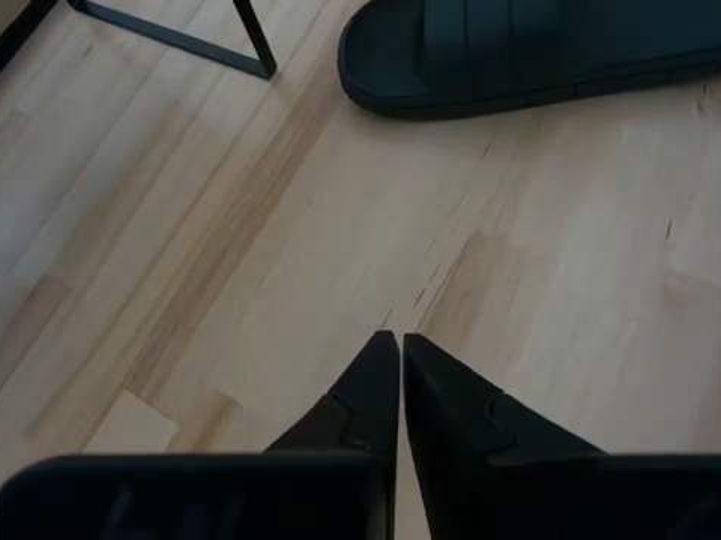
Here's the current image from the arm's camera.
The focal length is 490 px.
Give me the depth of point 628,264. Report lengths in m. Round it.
0.25 m
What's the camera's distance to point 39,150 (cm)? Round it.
34 cm
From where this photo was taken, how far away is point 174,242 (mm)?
296 mm
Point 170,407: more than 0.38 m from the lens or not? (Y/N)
N
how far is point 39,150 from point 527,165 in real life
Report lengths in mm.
332 mm
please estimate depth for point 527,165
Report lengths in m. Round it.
0.27 m
